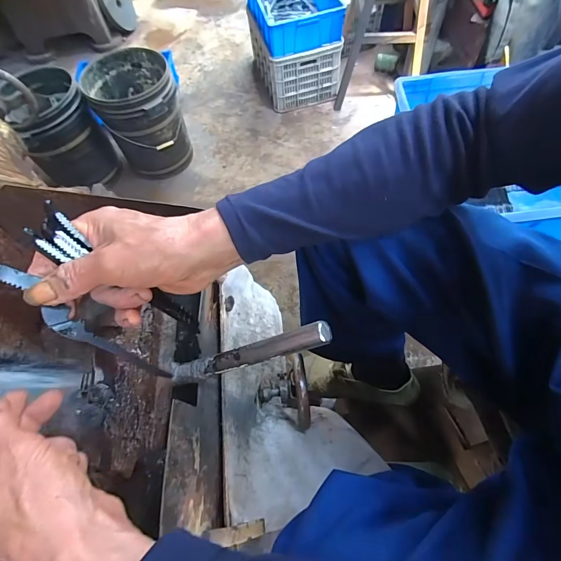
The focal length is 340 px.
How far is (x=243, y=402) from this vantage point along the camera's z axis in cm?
45.6

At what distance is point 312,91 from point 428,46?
23.56 inches

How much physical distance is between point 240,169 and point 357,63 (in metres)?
1.032

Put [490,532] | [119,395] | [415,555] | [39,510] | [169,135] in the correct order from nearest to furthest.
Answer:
[39,510] < [415,555] < [490,532] < [119,395] < [169,135]

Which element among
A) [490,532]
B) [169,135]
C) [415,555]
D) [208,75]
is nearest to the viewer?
[415,555]

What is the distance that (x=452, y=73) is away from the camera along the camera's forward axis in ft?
2.107

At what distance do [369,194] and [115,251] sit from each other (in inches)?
7.58

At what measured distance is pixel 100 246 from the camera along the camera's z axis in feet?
0.795

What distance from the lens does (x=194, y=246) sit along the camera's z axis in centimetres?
23.9

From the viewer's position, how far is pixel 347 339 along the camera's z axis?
51.7cm

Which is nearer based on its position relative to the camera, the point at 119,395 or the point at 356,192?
the point at 356,192

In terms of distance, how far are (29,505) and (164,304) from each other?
0.506 feet

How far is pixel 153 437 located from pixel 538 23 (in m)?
1.713

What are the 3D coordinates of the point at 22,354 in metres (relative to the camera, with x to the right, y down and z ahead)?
(-0.326, 0.094, 0.428)

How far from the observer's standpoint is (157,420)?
32.1 cm

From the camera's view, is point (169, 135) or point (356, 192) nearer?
point (356, 192)

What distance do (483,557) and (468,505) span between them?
4.4 cm

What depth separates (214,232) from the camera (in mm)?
244

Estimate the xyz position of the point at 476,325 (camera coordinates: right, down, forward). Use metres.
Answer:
(0.199, 0.046, 0.345)

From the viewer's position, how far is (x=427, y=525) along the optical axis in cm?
25.4

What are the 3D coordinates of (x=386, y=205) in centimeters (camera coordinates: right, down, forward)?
(8.5, -6.1, 27.4)

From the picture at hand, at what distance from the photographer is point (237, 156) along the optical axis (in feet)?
5.753
